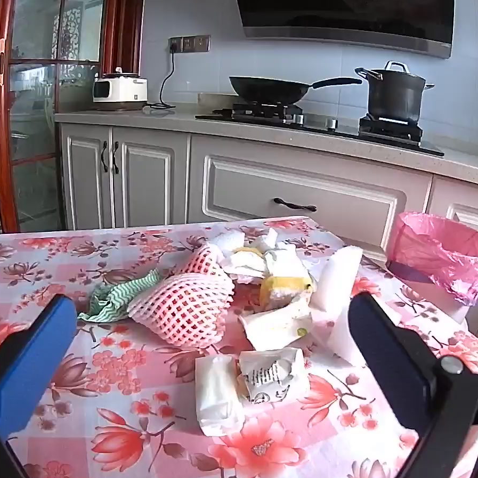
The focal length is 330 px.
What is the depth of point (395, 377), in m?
0.072
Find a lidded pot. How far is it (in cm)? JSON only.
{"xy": [396, 91], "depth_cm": 85.7}
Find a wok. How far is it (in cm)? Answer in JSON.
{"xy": [270, 89], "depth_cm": 106.2}
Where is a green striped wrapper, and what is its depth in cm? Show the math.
Location: (113, 299)
Opposite edges: (116, 284), (125, 317)
Size in the image = √((125 - 116)² + (317 - 284)²) = 34 px
Actual size ≈ 4.1 cm
Distance from the camera = focal length · actual size / size in the image = 330 · 4.1 / 34 = 39.8 cm
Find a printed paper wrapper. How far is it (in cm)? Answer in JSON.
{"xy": [270, 374], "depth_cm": 26.9}
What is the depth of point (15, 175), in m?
1.433
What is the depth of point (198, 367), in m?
0.307
